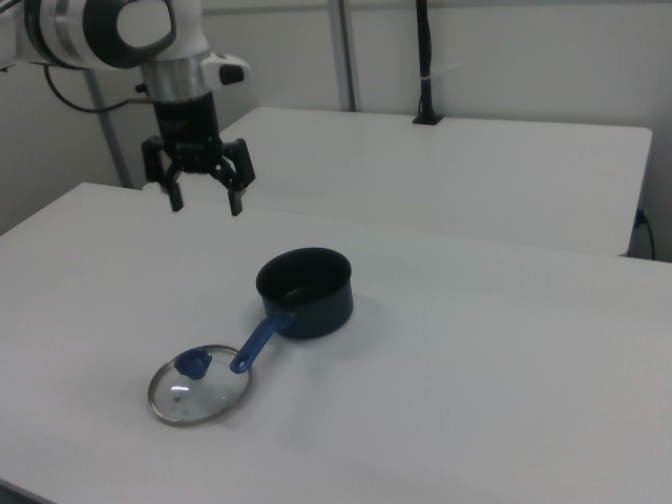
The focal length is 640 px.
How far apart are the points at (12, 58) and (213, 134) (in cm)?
23.9
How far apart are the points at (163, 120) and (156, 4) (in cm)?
15.3
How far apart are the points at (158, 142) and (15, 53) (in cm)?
20.8
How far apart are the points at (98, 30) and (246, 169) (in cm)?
26.0
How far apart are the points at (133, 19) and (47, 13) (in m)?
0.092
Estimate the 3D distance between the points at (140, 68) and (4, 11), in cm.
15.0
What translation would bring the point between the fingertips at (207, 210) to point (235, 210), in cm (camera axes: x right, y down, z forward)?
4.4, 0.2, -2.7
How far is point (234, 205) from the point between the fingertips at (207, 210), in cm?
5.3
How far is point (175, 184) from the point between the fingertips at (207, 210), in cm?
5.7
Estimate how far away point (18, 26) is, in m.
0.687
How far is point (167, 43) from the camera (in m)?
0.711
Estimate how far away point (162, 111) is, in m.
0.785
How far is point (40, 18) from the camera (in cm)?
67.1
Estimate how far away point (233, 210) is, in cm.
86.1
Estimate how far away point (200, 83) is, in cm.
76.9
